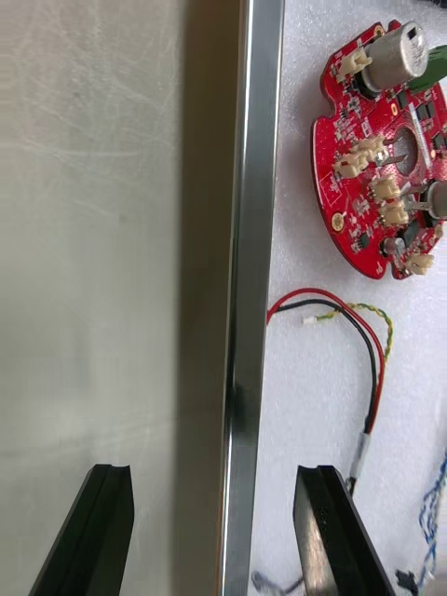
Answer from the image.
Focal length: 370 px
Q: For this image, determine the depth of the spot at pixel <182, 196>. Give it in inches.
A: 4.8
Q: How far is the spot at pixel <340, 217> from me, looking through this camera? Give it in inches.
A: 5.8
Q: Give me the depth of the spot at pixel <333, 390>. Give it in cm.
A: 17.4
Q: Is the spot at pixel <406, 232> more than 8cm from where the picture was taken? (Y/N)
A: Y.
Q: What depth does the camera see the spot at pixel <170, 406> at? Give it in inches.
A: 5.4
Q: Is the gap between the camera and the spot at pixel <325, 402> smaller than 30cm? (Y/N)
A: Y.
